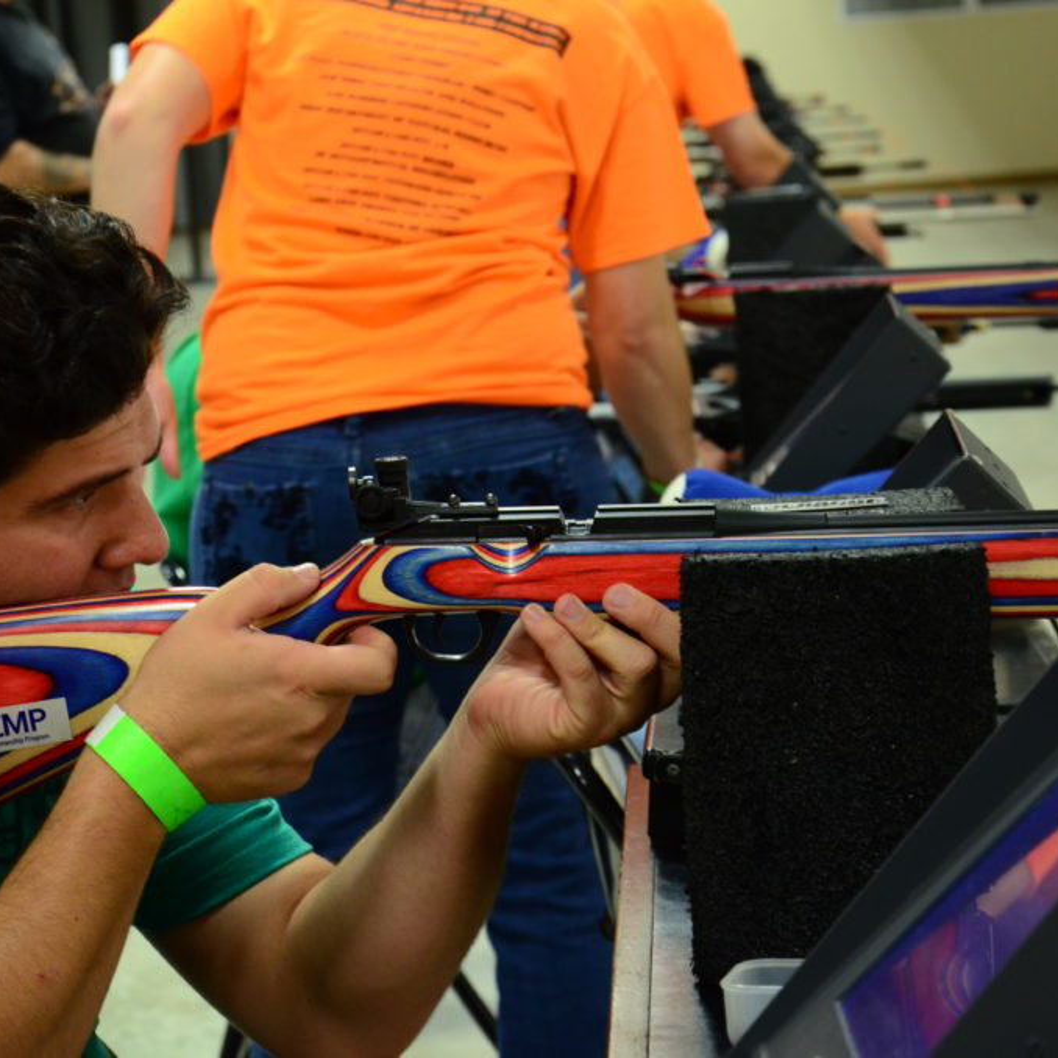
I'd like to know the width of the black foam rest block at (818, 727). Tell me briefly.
Roughly 0.5 ft.

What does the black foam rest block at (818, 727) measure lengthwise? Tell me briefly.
Looks like 0.8 ft.

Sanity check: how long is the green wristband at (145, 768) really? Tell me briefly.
around 0.2 ft

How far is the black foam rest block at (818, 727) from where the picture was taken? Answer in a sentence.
That's 5.2 ft.

